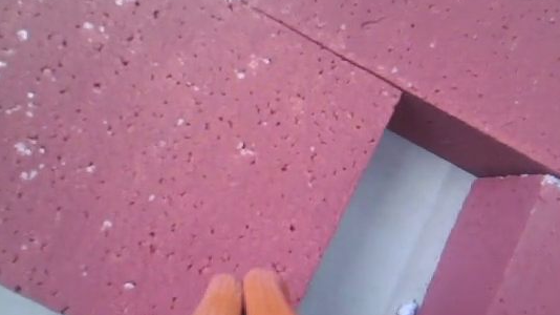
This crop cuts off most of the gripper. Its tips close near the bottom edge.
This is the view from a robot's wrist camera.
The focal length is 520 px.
Distance from the fingertips to the speckled brick near (131, 138): 75 millimetres.
